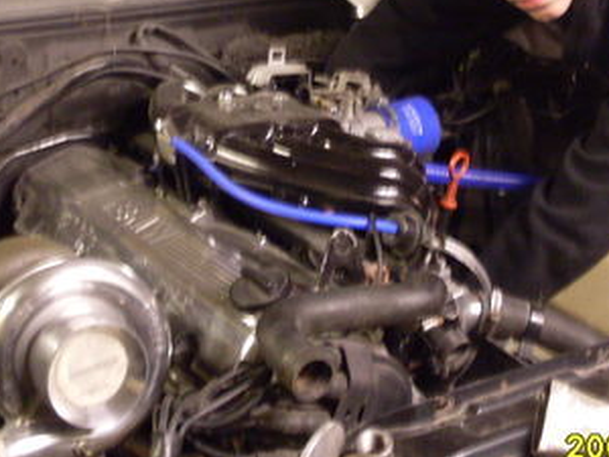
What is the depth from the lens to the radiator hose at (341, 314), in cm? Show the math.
Edges: (288, 390), (439, 281)
Actual size across the view ≈ 19.3 cm
Size in pixels = √((439 − 288)² + (390 − 281)²) = 186 px
Focal length ≈ 1430 px
Depth = focal length × actual size ÷ size in pixels = 1430 × 19.3 ÷ 186 = 148.4 cm
